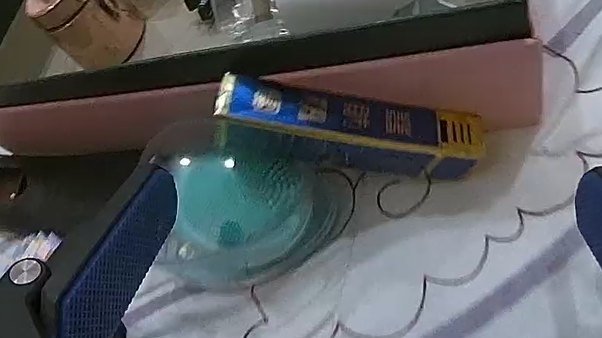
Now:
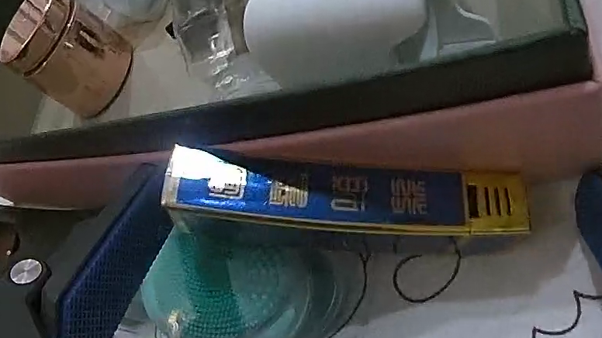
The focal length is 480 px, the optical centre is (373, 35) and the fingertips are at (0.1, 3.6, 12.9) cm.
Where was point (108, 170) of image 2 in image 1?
[134, 109]
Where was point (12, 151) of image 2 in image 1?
[27, 93]
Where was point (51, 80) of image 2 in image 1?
[69, 37]
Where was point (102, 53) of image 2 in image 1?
[118, 18]
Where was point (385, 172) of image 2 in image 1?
[382, 104]
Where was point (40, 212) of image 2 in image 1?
[46, 158]
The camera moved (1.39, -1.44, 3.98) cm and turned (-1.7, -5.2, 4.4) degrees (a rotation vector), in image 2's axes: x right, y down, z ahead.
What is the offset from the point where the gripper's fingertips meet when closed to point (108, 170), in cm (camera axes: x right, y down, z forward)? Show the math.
Match in image 1: (134, 109)
Lens distortion: too large to triangulate
Estimated depth ≈ 11.7 cm
Right of the camera ≈ -7.5 cm
Down from the camera ≈ 3.8 cm
Offset = (right, down, depth) - fingertips = (-7.5, 3.8, 11.7) - (0.1, 3.6, 12.9) = (-7.6, 0.2, -1.2) cm
Between the fingers? no
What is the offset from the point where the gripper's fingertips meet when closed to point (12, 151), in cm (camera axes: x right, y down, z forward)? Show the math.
Match in image 1: (27, 93)
Lens distortion: too large to triangulate
Estimated depth ≈ 12.7 cm
Right of the camera ≈ -12.5 cm
Down from the camera ≈ 4.0 cm
Offset = (right, down, depth) - fingertips = (-12.5, 4.0, 12.7) - (0.1, 3.6, 12.9) = (-12.6, 0.4, -0.2) cm
Between the fingers? no
